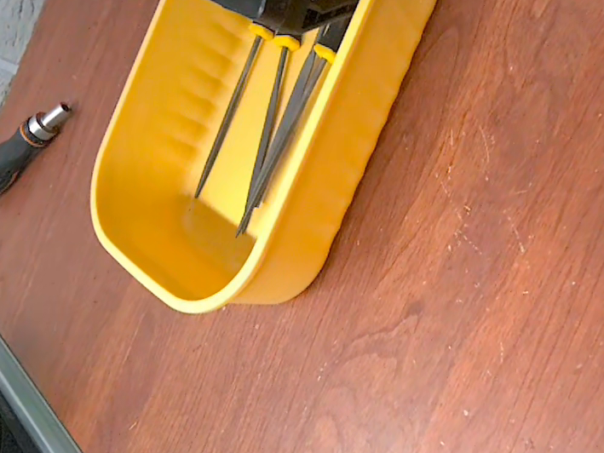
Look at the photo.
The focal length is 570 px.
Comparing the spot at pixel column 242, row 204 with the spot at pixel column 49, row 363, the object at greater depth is the spot at pixel column 49, row 363.
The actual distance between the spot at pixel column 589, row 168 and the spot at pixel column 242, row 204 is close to 21.7 centimeters.
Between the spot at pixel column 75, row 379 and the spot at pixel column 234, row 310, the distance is 17.0 centimeters.
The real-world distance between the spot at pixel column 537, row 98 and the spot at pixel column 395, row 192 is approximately 8.7 centimeters.
